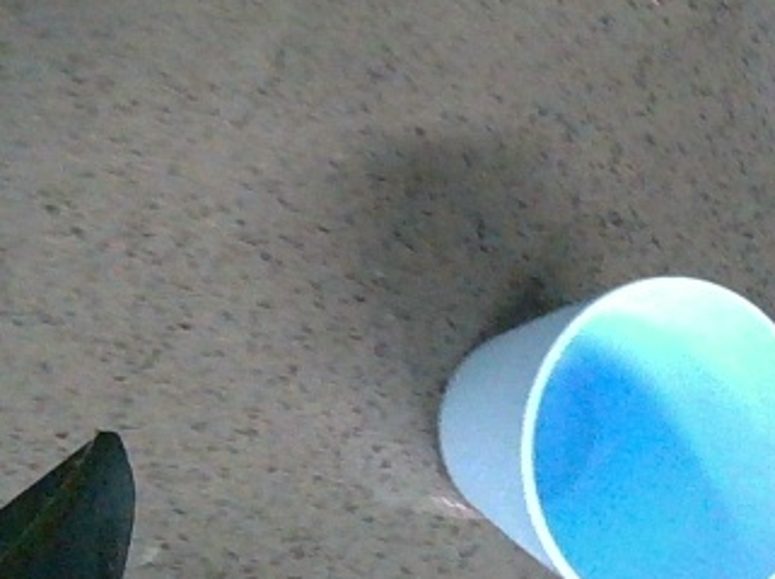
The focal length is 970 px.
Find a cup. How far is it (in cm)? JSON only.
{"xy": [633, 433], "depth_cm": 26.6}
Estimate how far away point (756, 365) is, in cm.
22.4
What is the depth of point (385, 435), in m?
0.268
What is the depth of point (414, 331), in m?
0.275
